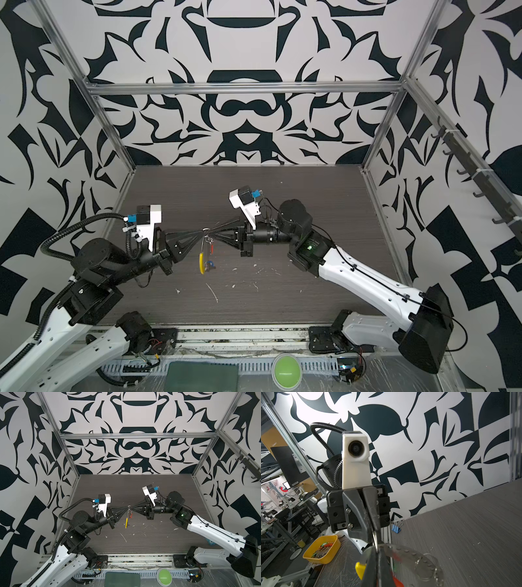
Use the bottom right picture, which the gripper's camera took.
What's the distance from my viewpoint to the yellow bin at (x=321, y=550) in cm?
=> 69.1 cm
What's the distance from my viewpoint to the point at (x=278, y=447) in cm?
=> 51.7 cm
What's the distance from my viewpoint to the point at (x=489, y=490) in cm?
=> 64.8 cm
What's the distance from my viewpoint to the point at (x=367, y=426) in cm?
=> 53.8 cm
